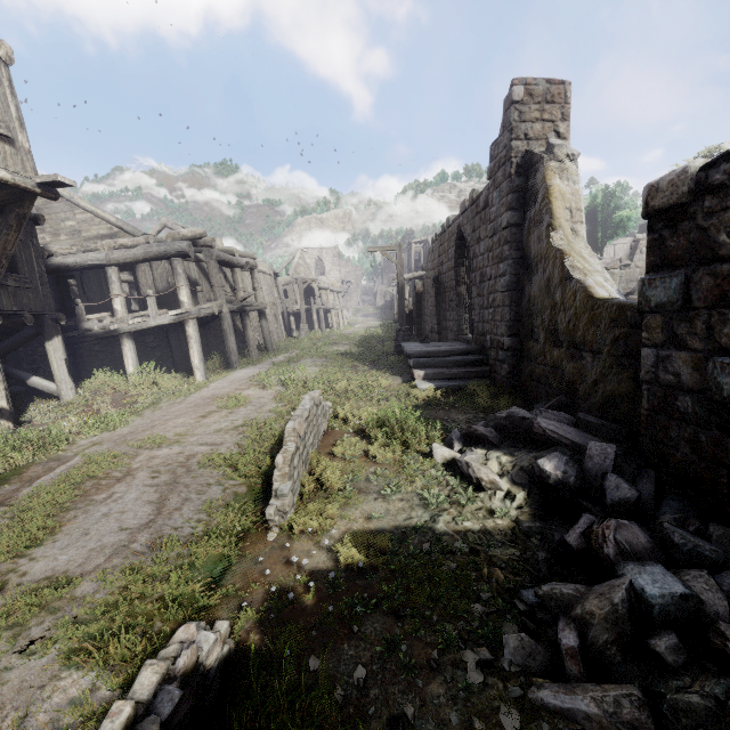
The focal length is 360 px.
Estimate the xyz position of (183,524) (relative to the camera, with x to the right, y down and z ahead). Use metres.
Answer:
(-2.25, 1.97, 4.52)

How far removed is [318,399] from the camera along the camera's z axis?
684 centimetres

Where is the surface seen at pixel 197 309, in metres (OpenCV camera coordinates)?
(-5.72, -1.89, 12.50)

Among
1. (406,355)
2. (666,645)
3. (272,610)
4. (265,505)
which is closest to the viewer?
(666,645)

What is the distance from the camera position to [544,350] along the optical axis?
751cm

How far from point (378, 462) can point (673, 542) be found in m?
3.76

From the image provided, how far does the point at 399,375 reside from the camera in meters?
11.9

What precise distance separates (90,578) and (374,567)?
2852 millimetres

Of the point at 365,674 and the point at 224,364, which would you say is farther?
the point at 224,364

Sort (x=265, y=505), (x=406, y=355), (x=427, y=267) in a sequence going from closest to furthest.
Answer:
1. (x=265, y=505)
2. (x=406, y=355)
3. (x=427, y=267)

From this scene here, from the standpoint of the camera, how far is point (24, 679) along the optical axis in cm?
278

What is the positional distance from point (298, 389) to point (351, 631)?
7.26 meters

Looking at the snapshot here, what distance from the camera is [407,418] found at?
255 inches

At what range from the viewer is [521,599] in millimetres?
3391

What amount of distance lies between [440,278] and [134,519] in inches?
587

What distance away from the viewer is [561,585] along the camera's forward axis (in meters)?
3.28

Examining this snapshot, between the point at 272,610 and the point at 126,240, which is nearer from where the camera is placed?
the point at 272,610

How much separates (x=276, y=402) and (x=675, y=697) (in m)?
7.97

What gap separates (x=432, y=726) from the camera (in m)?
2.54

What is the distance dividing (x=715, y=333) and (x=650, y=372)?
91 centimetres

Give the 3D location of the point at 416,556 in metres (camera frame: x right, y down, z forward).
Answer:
(0.56, 2.07, 3.95)

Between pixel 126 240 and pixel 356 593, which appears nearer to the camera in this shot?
pixel 356 593

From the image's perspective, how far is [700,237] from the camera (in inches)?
141
